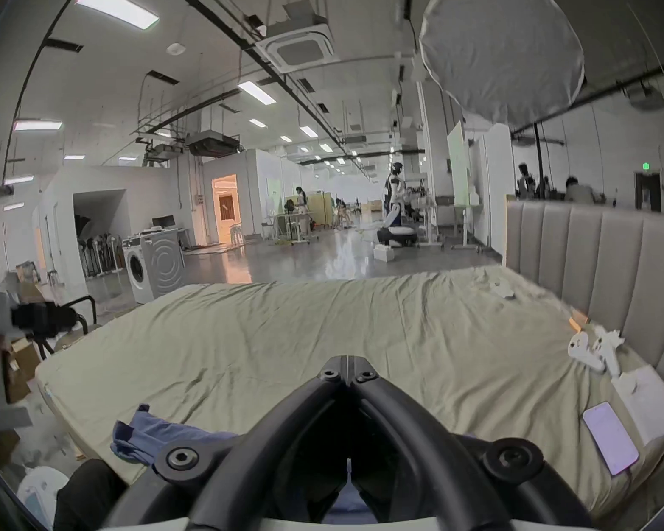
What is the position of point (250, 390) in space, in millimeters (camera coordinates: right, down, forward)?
(-189, 287, 490)

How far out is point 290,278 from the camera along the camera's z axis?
10.451ft

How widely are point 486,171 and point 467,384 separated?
3.563m

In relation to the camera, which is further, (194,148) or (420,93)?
(194,148)

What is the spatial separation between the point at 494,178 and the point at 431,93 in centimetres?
398.9

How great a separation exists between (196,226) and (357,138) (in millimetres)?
6069

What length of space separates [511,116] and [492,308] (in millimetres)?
1026

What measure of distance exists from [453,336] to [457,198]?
152.61 inches

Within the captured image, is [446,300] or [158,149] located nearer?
[446,300]

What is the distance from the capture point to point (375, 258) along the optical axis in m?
3.647

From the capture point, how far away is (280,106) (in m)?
6.558

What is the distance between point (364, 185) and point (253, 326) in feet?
23.747

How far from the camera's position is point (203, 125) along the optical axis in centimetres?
630.2

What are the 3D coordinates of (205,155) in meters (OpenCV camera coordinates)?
(-4.086, -3.439, 6.493)

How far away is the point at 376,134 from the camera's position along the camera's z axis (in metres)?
7.292

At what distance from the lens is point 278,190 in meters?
7.784

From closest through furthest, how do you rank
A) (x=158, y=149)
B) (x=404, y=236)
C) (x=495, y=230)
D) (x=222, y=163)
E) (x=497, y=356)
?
(x=497, y=356), (x=495, y=230), (x=404, y=236), (x=158, y=149), (x=222, y=163)

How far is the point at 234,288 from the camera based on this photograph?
126.7cm

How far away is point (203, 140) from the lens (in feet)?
18.876

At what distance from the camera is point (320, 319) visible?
81.9cm

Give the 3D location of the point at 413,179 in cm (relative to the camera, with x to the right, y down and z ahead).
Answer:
(244.9, -262.6, 672.7)

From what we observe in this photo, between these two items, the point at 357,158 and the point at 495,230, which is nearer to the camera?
the point at 495,230

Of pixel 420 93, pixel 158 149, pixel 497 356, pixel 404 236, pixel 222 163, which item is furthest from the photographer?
pixel 222 163
